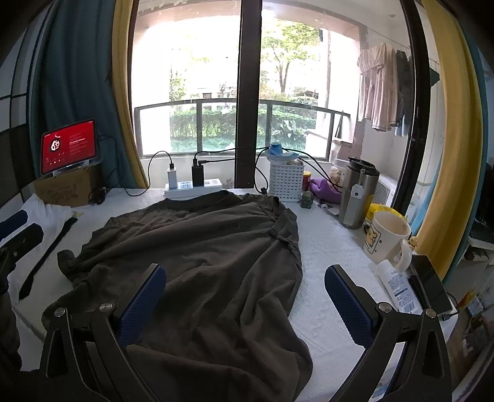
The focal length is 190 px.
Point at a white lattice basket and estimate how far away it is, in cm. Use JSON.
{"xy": [285, 177], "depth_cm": 52.5}
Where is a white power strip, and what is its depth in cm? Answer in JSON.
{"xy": [184, 190], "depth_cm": 57.2}
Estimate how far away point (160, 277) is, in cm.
9.8
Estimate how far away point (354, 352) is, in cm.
17.2
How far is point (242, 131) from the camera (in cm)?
59.3
